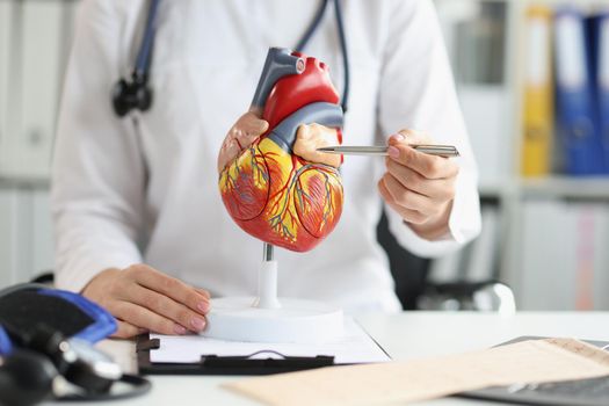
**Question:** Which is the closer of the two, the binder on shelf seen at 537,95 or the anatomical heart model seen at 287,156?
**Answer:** anatomical heart model

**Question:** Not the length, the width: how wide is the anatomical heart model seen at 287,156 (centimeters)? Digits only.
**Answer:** 11.3

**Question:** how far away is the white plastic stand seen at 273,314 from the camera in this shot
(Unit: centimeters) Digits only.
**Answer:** 143.7

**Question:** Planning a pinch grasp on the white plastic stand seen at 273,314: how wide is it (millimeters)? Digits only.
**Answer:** 127

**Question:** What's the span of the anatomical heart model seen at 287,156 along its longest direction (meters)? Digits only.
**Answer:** 0.187

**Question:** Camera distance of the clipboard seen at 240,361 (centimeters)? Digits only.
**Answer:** 132.3

